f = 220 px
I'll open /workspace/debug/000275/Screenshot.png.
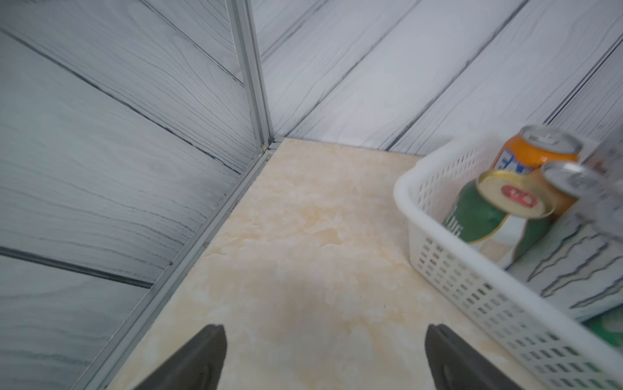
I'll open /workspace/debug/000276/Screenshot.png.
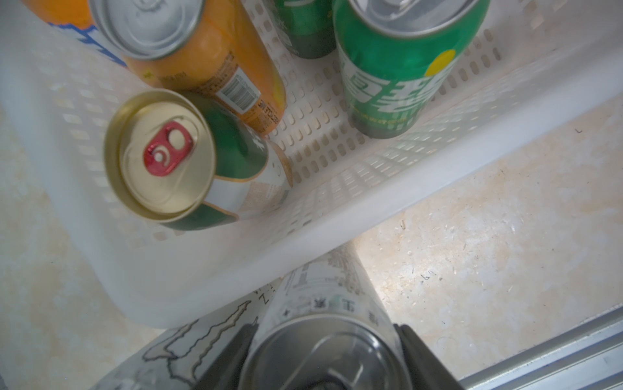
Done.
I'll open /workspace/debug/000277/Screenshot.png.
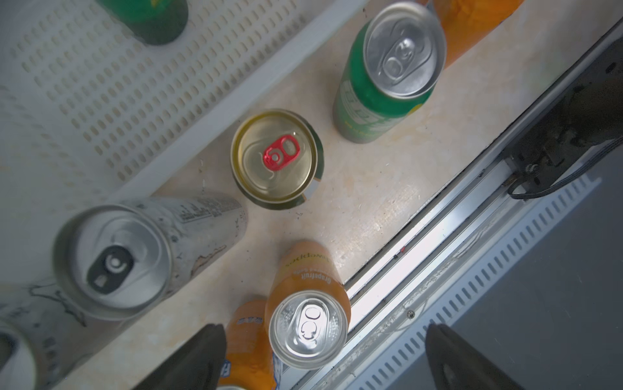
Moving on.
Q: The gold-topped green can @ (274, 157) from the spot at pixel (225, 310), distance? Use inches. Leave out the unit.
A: 8.0
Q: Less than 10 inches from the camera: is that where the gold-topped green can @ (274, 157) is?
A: yes
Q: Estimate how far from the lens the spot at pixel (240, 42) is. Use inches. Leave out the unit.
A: 9.0
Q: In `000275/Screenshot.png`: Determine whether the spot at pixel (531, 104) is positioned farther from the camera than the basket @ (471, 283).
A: yes
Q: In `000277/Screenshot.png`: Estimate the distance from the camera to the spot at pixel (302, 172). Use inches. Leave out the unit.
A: 5.5
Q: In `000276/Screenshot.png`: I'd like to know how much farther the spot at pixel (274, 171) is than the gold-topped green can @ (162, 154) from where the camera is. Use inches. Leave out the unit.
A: 1.9
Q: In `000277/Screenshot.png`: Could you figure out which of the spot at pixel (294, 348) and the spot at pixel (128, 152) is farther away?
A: spot at pixel (128, 152)
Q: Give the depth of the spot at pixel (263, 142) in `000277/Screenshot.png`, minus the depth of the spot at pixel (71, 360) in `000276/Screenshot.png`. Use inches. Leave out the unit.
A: -4.9
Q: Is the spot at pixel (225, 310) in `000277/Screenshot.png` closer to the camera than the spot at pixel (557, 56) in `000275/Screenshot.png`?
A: yes
